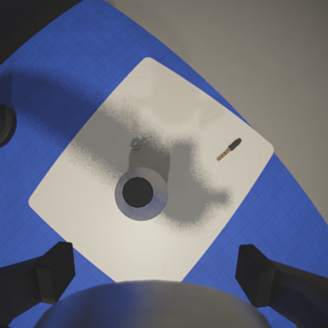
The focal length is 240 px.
Prompt: From fingertips to the bottle at [141, 193], what's the distance in centimetres?
Response: Around 12.0 cm, I'd say.

Prompt: From fingertips to the nut at [135, 141], what's the distance in centimetres?
Response: Around 29.4 cm, I'd say.

Prompt: From fingertips to the plug at [230, 148], what's the distance in centimetres?
Response: Around 31.0 cm, I'd say.

